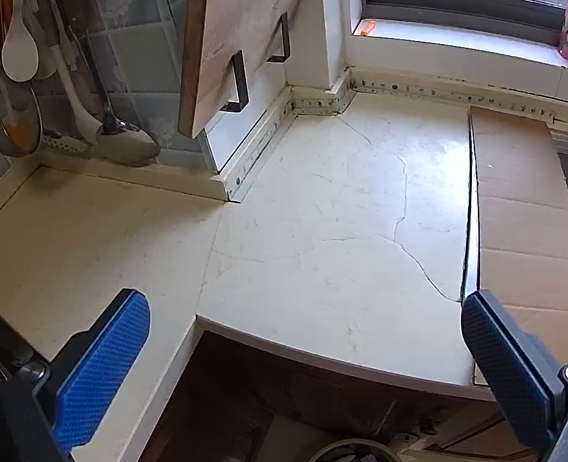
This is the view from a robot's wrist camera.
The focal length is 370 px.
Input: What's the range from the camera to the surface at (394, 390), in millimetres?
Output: 414 mm.
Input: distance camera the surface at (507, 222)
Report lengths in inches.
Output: 17.4 in.
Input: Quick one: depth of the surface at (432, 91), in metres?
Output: 0.659 m.
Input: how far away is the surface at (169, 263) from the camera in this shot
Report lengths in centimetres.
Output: 49.2 cm.
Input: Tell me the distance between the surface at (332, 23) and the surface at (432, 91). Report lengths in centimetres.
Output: 24.2 cm.
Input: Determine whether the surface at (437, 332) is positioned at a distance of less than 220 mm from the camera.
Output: Nope.
